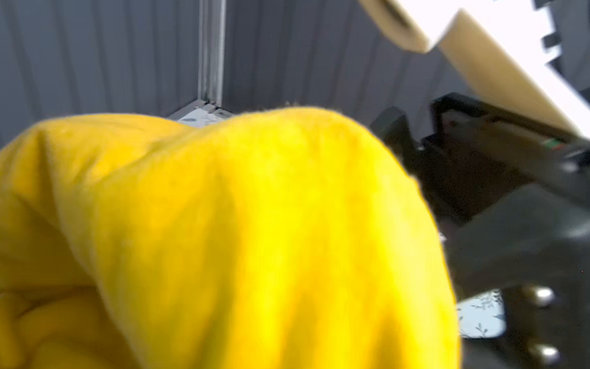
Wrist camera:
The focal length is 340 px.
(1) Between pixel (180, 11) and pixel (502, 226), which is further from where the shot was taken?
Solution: Pixel (180, 11) lies farther out.
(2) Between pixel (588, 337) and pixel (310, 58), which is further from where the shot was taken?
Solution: Pixel (310, 58) lies farther out.
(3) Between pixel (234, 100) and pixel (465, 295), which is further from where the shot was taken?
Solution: Pixel (234, 100) lies farther out.
